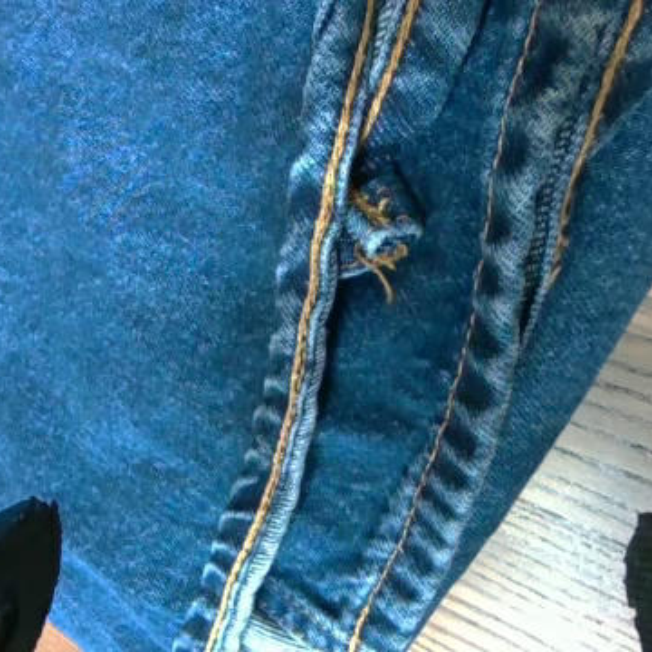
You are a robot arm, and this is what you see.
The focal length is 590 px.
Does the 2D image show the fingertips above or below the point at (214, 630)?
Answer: Above.
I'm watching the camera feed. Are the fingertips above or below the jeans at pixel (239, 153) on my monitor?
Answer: Below.
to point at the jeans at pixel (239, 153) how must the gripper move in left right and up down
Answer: 0.9 inches left and 1.9 inches up.
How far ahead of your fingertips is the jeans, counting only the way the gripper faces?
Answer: Approx. 2.9 inches.
